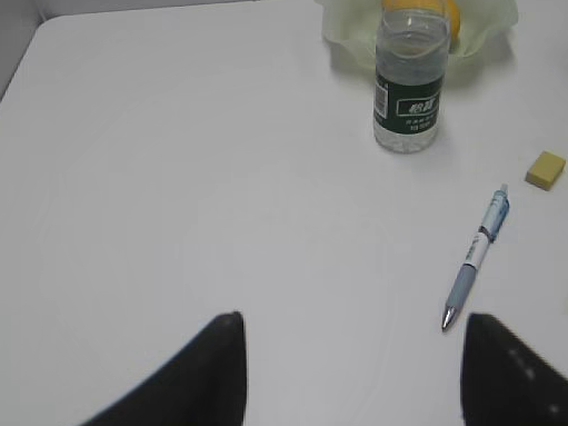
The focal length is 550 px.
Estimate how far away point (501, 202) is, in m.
0.45
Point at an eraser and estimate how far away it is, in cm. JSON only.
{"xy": [548, 165], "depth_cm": 47.1}
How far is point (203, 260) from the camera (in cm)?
43.0
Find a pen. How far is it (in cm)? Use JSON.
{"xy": [497, 211], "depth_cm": 44.4}
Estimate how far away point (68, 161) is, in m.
0.51
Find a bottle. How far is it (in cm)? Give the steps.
Pixel: (415, 30)
Edge pixels: (376, 54), (447, 56)
Size in pixels = sqrt((447 - 376)^2 + (56 - 54)^2) = 71 px
True size: about 5.7 cm
Depth = focal length * true size / size in pixels = 550 * 5.7 / 71 = 44.2 cm
